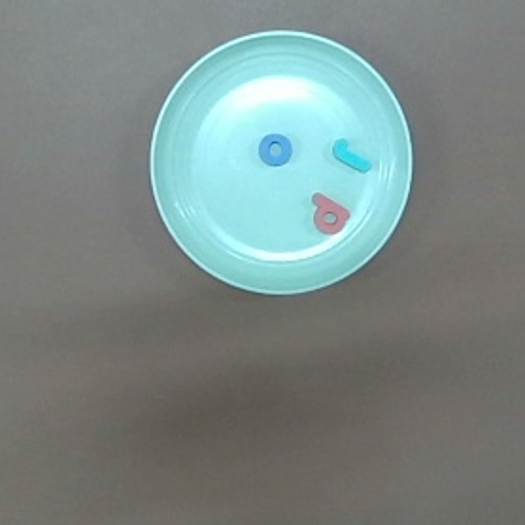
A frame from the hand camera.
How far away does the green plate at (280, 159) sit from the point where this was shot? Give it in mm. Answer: 572
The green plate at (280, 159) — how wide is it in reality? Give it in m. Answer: 0.196
